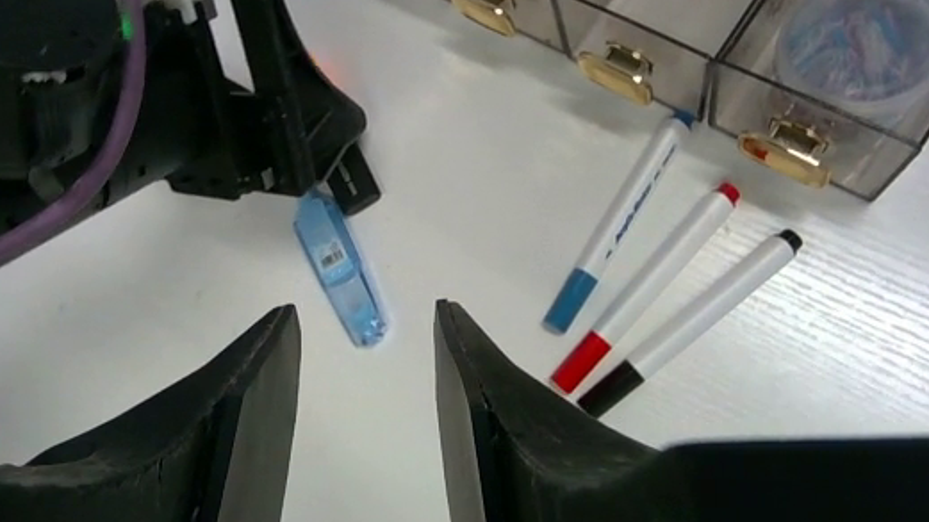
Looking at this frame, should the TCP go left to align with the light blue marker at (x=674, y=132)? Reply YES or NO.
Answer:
NO
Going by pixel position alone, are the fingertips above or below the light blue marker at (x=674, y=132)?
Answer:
below
